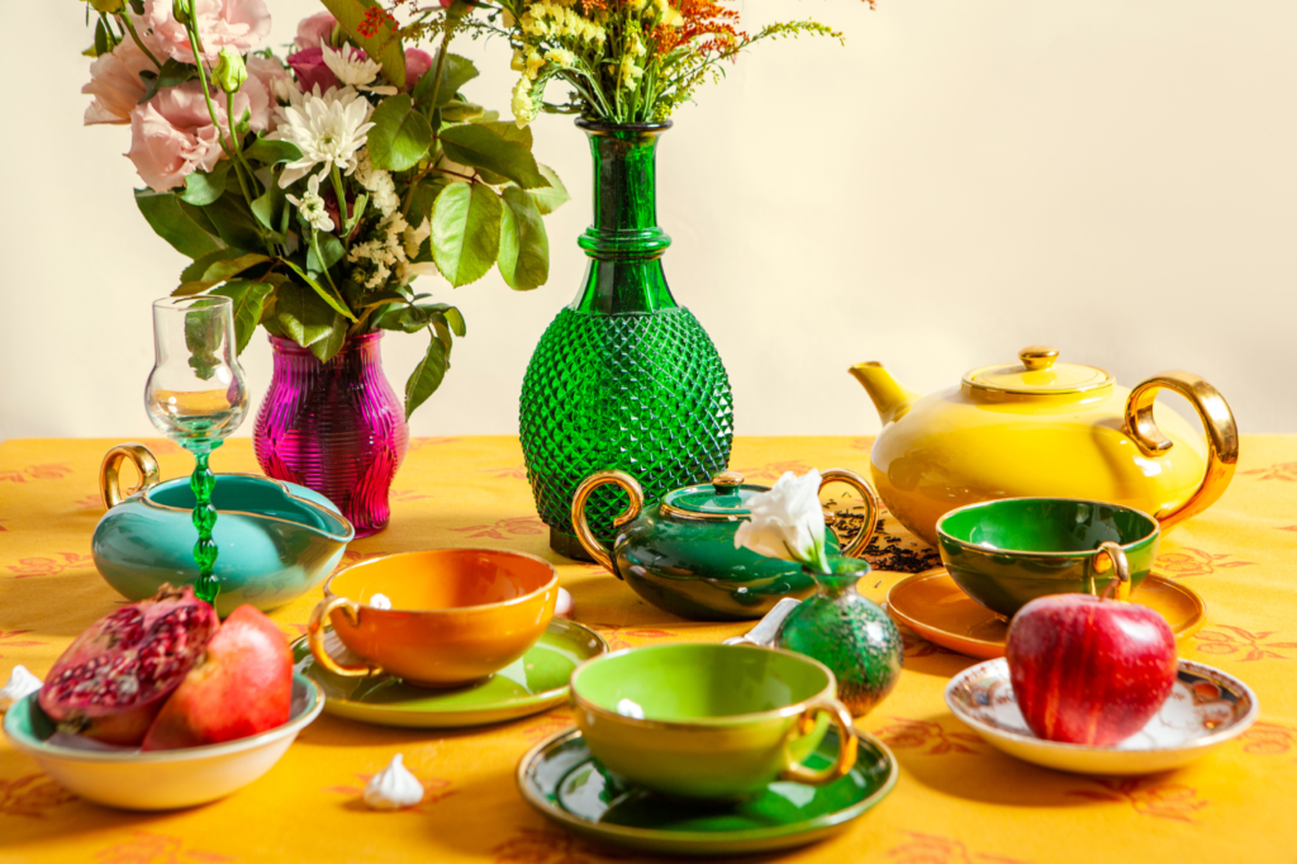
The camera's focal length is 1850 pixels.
Input: Along the viewing direction, how far away is the decorative floral plate @ x=699, y=822? Use mm. Just the number.
Output: 746
Input: What's farther from the viewpoint: the surface at x=666, y=673 or the yellow teapot?
Output: yellow teapot
Input: Need depth of the green stemmed wine glass from the camera. Use mm. Just the number.
Output: 939
